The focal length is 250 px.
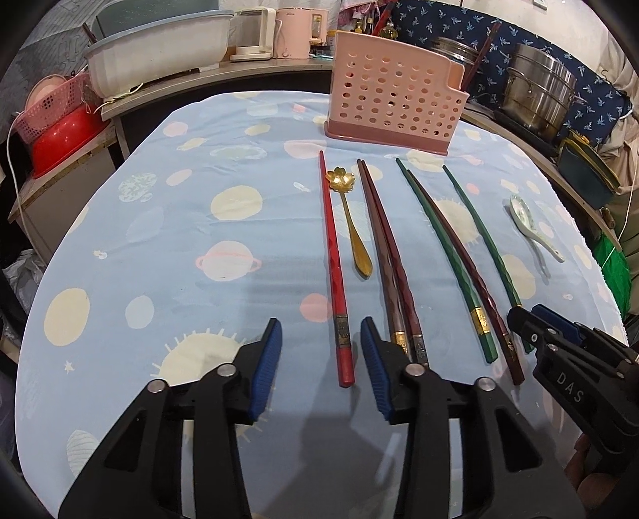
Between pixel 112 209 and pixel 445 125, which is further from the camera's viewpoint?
pixel 445 125

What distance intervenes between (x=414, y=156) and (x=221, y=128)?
10.55 inches

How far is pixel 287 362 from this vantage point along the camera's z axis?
12.1 centimetres

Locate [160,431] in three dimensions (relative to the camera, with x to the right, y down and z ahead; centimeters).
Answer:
(-4.5, 4.9, 4.5)

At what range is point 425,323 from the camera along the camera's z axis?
0.141 metres

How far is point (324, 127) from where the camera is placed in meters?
0.307

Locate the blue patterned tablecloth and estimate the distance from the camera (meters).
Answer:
[159,248], 0.161 meters

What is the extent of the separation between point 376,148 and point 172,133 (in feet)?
0.988

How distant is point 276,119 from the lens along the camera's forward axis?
0.309 metres

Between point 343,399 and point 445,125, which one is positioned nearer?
point 343,399

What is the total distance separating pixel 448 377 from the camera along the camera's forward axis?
11.8 cm

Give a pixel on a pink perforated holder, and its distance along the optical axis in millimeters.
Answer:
[395, 104], 251 millimeters

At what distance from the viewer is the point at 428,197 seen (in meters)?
0.224

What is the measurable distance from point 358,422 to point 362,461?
0.072 feet

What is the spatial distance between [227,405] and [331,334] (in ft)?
0.262

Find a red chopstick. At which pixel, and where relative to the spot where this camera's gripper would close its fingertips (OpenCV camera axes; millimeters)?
[340,311], offset (12, -4, 10)

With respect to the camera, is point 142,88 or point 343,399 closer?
point 343,399

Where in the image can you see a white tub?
(159,48)

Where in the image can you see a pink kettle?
[295,31]

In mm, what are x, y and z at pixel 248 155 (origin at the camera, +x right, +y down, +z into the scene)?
(-80, -116, 249)

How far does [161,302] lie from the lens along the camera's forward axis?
134 mm

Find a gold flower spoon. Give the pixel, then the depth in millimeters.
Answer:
[359,255], 170 millimeters

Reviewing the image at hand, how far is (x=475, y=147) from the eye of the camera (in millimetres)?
344
